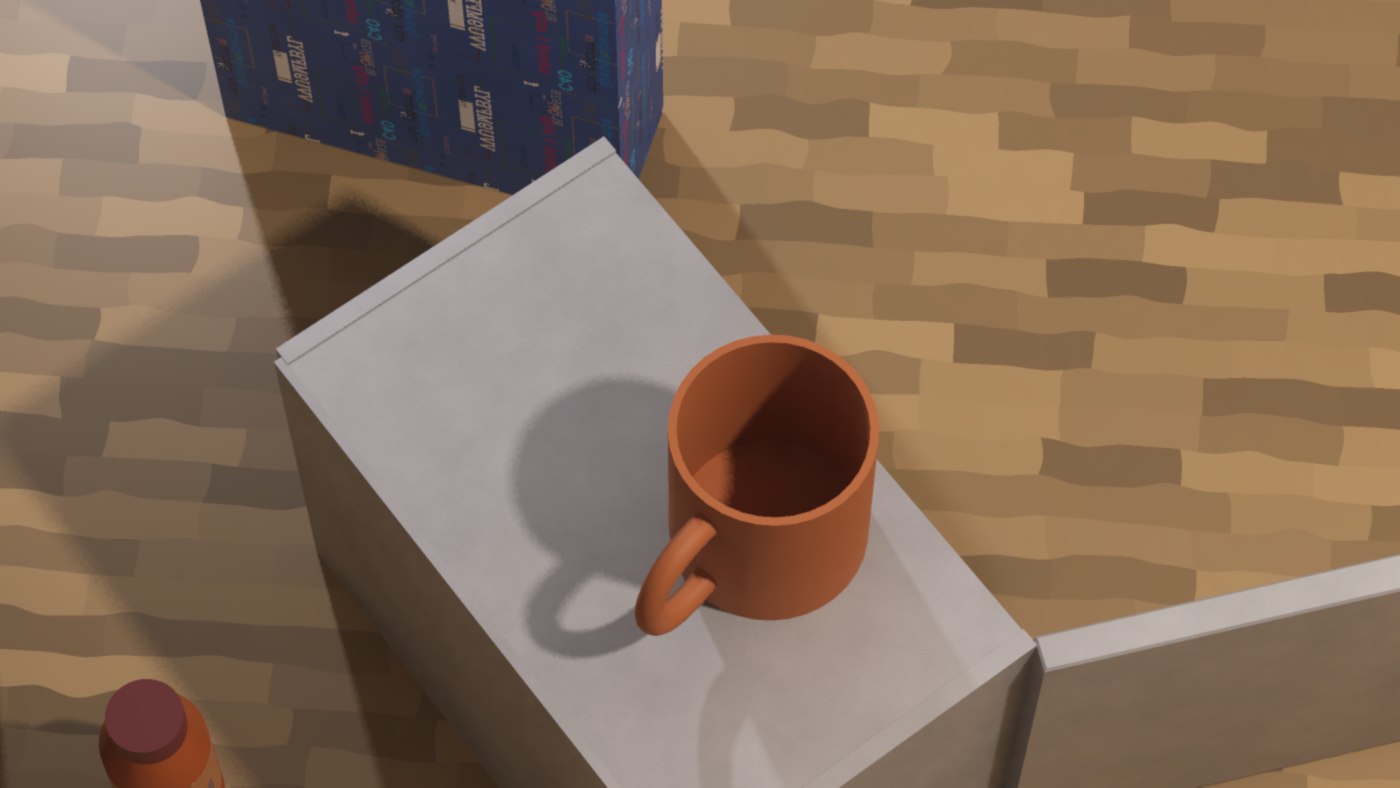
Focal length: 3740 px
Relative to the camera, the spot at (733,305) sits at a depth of 1.40 m.
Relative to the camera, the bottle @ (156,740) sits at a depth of 1.42 m.
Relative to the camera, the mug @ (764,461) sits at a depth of 1.37 m.
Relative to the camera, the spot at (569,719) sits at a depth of 1.33 m.
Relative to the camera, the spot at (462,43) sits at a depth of 1.51 m.
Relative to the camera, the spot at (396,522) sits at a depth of 1.37 m.
